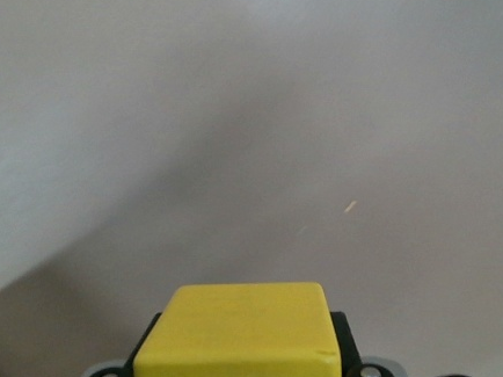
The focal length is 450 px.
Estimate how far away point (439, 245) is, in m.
0.372
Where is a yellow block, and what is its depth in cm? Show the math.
Location: (237, 365)
Opposite edges: (133, 364), (340, 364)
Size in pixels = 340 - 133 = 207 px
Physical size ~ 4.9 cm
Distance from the camera = focal length * physical size / size in pixels = 450 * 4.9 / 207 = 10.7 cm
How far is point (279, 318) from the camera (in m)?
0.119
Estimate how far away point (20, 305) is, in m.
0.388
